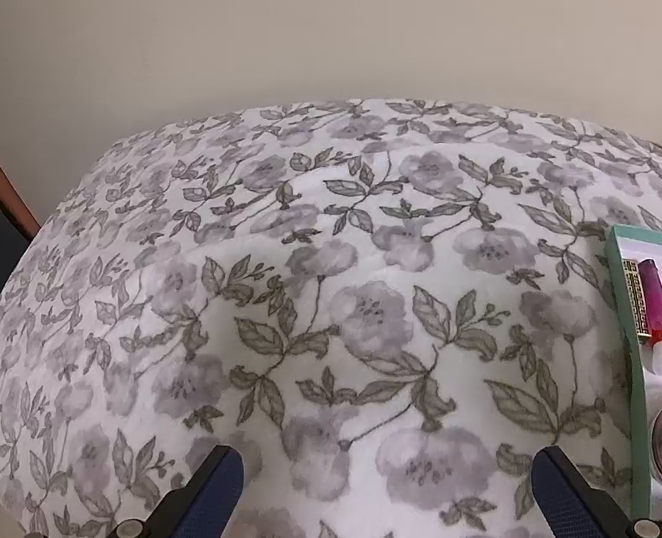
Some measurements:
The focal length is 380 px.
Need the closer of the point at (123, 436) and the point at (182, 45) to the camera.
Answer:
the point at (123, 436)
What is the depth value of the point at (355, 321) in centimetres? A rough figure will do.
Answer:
approximately 31 centimeters
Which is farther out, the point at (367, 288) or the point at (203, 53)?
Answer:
the point at (203, 53)
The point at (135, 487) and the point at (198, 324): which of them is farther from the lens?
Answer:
the point at (198, 324)
